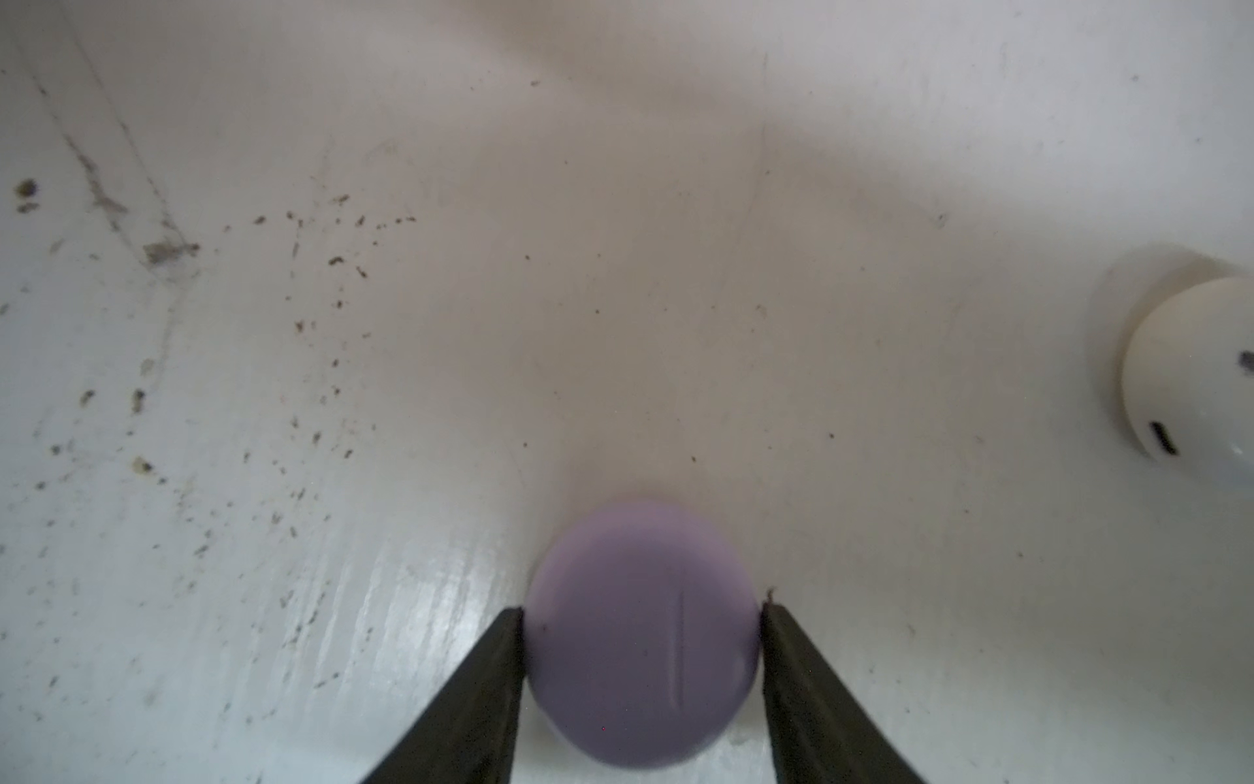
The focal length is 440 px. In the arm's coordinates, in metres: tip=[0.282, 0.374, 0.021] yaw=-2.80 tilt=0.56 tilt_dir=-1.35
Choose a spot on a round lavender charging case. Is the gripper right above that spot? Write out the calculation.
Round lavender charging case: at (642, 638)
Where the gripper would land: (637, 631)
Gap right in the image ≈ 0.000 m
Gap up in the image ≈ 0.003 m
Image right, in the arm's axes = (cos(yaw), sin(yaw)) = (cos(-2.80), sin(-2.80)) = (-0.942, -0.335)
Image up, in the arm's axes = (-sin(yaw), cos(yaw)) = (0.335, -0.942)
Move = gap right × image right + gap up × image up = 0.000 × (-0.942, -0.335) + 0.003 × (0.335, -0.942) = (0.001, -0.003) m
Target = tip + move = (0.282, 0.374) + (0.001, -0.003) = (0.283, 0.371) m
Distance to move = √(0.001² + (-0.003)²) = 0.003 m
Lined up (within 0.02 m)? 0.003 < 0.02, so yes
